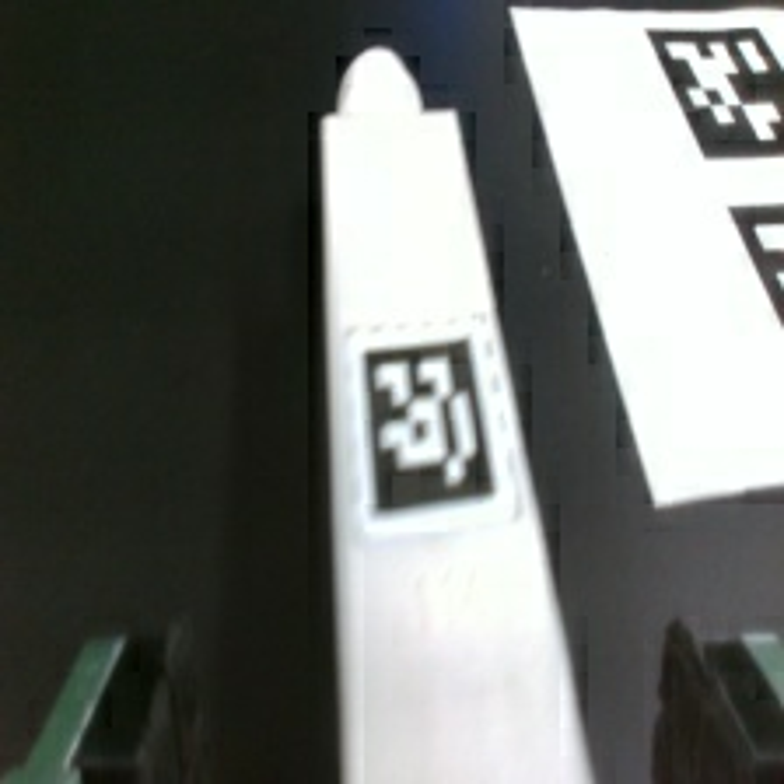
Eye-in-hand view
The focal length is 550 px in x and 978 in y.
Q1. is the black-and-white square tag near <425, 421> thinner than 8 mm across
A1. no

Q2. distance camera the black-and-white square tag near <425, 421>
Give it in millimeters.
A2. approximately 93 mm

